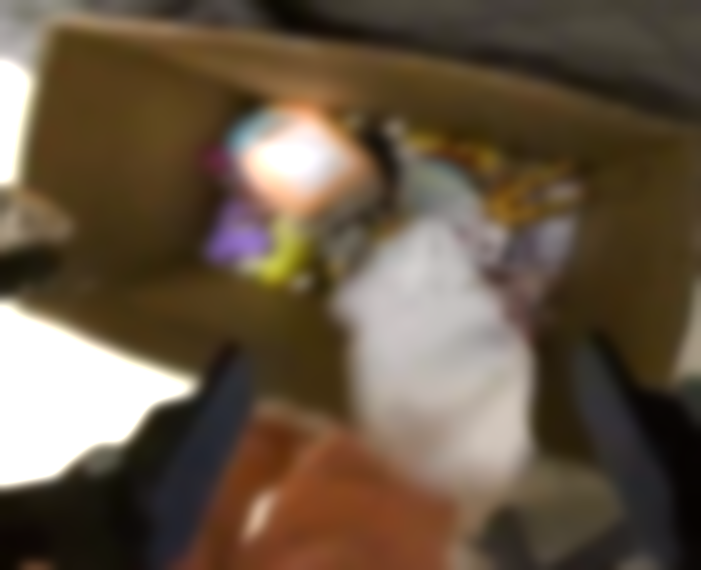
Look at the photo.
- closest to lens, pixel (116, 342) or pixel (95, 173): Pixel (116, 342).
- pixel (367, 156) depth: 48.8 cm.
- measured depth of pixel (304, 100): 46.5 cm.
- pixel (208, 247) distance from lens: 54.4 cm.
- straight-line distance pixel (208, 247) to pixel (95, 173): 18.5 cm.
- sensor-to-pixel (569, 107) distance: 24.5 cm.
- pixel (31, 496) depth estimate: 7.3 cm.
